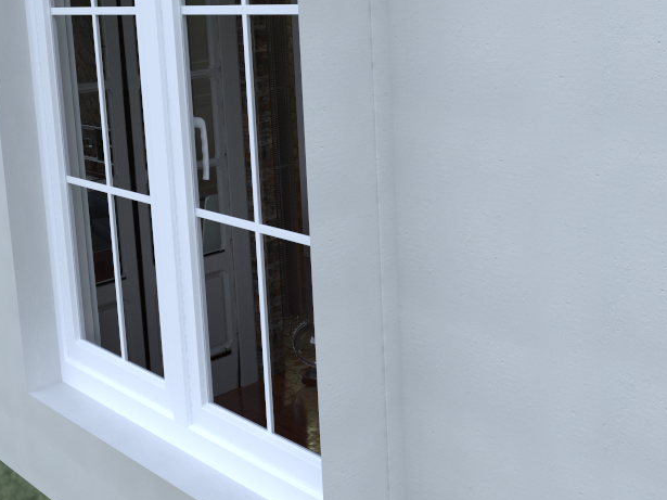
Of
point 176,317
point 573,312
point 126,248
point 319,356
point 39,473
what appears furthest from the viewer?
point 126,248

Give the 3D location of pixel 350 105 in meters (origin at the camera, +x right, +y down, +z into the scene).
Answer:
(0.04, -0.31, 2.04)

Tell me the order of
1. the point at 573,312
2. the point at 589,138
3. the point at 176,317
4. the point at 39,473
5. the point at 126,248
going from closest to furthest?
the point at 589,138, the point at 573,312, the point at 176,317, the point at 39,473, the point at 126,248

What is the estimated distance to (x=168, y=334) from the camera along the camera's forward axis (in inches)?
110

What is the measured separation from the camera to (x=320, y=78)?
1.97 metres

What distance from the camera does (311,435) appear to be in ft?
14.5

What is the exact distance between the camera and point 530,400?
6.67 feet

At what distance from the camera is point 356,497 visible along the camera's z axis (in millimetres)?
2272

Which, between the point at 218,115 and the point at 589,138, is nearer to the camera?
the point at 589,138

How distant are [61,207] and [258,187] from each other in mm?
1043

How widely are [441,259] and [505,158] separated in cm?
30

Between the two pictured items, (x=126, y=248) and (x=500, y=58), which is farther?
(x=126, y=248)

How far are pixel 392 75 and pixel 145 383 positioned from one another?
138 cm

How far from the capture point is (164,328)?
2.84m

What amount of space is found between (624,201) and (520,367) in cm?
46

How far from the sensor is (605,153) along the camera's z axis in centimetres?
176

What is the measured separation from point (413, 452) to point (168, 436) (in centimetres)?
90

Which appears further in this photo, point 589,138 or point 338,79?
point 338,79

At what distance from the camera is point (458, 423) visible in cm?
221

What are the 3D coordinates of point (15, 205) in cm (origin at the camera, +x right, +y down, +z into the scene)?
(-104, -15, 316)

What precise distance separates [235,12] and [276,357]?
117 inches

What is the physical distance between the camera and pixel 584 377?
1.92 metres

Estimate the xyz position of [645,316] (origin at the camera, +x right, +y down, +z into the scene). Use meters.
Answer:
(0.57, 0.12, 1.78)
